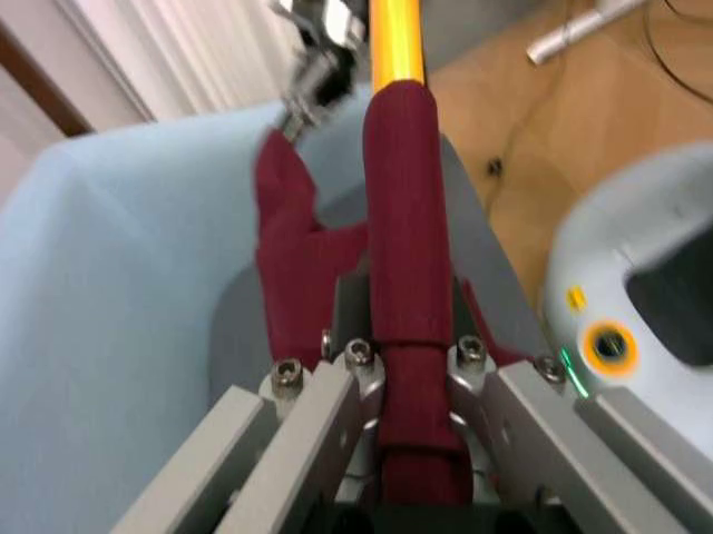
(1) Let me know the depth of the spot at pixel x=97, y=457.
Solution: Close to 48.8 cm.
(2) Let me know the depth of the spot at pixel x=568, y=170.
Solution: Close to 110.3 cm.
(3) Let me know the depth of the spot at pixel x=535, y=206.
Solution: Close to 108.4 cm.
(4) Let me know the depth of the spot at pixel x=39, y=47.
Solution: Close to 80.4 cm.
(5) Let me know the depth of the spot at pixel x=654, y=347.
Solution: Close to 61.5 cm.
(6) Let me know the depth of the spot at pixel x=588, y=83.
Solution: Close to 122.2 cm.
